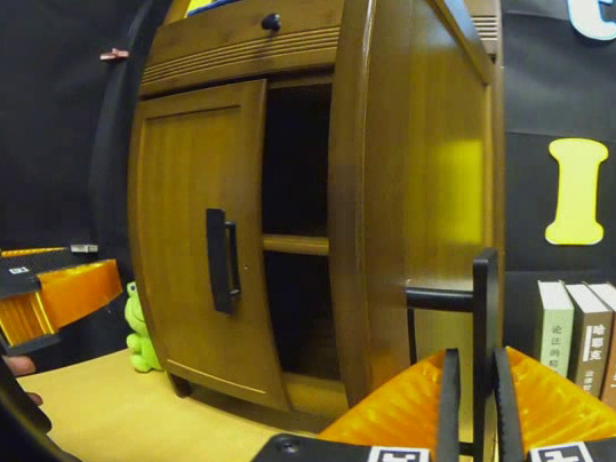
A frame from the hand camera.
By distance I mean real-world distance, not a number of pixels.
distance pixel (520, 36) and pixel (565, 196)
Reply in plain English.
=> Estimated: 21.6 inches.
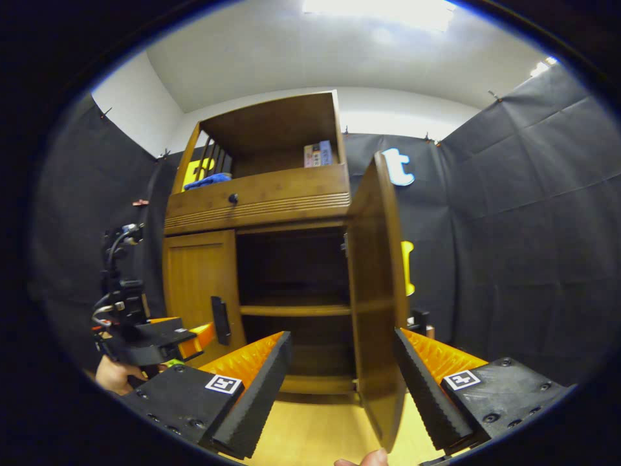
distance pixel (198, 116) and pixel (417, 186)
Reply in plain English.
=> Estimated: 104.7 inches.
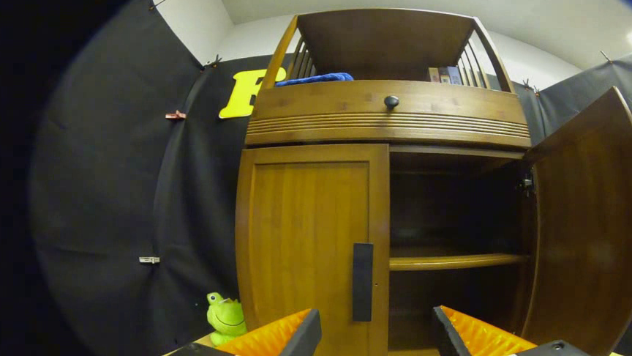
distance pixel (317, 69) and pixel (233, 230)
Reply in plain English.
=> Estimated: 33.8 inches.
